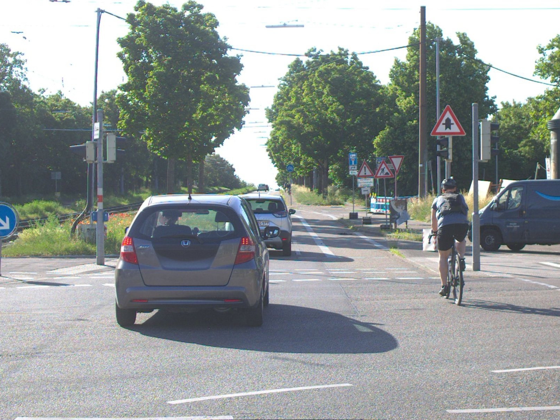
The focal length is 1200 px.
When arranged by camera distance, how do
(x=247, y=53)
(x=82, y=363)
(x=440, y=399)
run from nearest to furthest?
1. (x=440, y=399)
2. (x=82, y=363)
3. (x=247, y=53)

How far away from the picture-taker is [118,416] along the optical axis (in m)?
8.01

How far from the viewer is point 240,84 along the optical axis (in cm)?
4909

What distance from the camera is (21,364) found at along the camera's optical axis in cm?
1036

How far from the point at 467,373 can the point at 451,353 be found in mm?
1283

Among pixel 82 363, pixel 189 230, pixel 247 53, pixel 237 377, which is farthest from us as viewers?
pixel 247 53

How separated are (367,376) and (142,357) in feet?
7.62

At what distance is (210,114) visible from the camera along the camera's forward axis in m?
50.7

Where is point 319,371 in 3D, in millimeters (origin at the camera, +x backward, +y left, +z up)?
(-9835, -321, -1318)

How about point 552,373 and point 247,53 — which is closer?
point 552,373

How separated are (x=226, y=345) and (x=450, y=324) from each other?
10.2ft

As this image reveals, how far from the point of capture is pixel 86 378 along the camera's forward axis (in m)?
9.67

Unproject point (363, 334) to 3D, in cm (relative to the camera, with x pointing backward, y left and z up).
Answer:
(-1265, -88, -131)

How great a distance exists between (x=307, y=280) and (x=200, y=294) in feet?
25.6

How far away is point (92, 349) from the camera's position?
11.5m

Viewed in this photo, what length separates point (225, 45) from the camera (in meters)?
46.9

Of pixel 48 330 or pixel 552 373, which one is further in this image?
pixel 48 330

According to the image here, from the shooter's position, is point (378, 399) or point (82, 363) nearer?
point (378, 399)

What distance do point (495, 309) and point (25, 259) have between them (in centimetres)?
1235

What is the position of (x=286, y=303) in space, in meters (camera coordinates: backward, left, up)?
(-15.98, -0.08, -1.24)

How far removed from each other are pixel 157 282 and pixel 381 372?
3570mm

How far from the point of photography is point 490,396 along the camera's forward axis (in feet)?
28.4

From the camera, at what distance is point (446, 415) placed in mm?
7909
